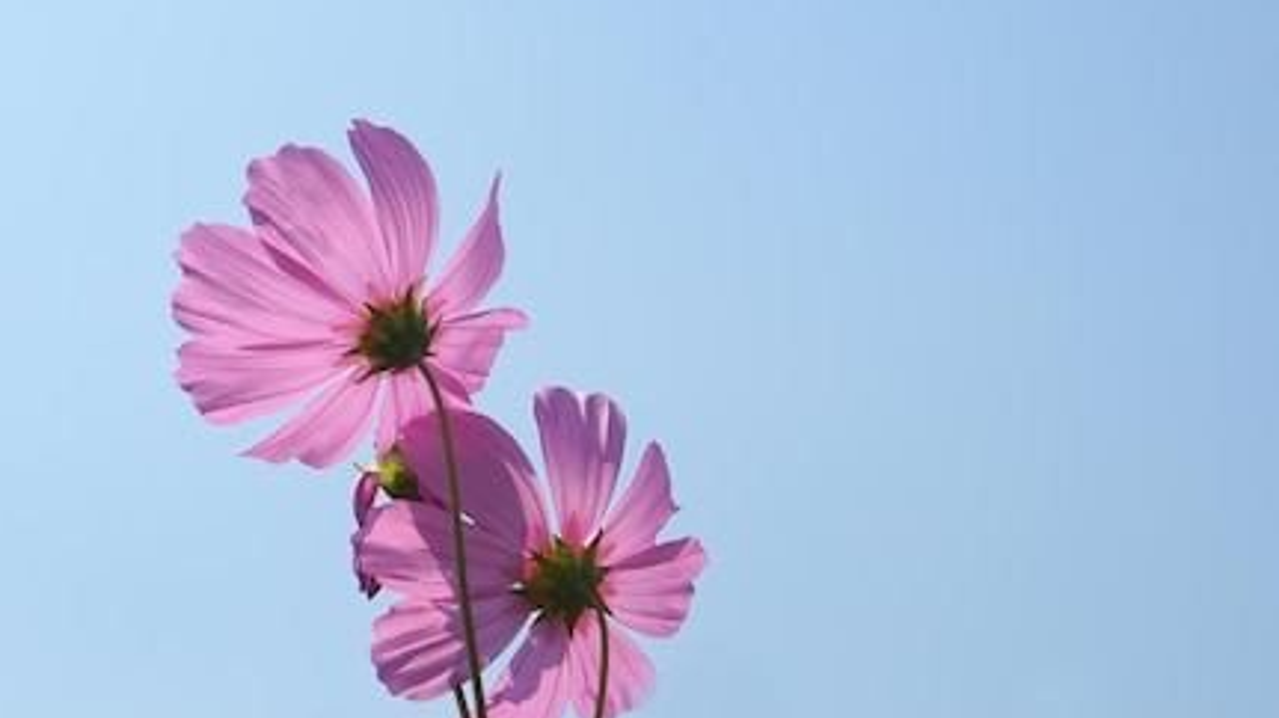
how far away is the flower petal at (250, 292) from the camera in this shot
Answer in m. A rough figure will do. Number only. 0.64
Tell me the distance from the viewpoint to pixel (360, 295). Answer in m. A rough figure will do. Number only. 0.64
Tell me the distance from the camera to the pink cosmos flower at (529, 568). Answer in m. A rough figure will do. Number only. 0.63
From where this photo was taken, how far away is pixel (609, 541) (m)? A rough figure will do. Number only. 0.63
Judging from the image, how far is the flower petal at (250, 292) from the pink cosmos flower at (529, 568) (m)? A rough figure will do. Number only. 0.08
